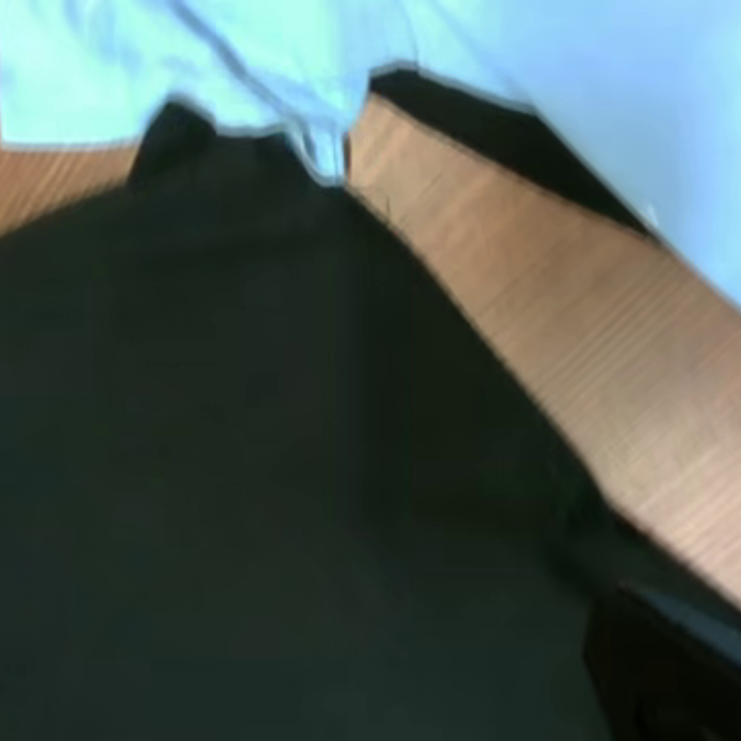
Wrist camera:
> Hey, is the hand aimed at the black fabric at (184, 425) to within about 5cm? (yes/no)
No
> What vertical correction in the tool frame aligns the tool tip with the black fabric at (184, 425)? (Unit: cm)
Move 9.8cm down.
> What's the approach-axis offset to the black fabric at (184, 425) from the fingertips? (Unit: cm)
22.9cm from the fingertips.
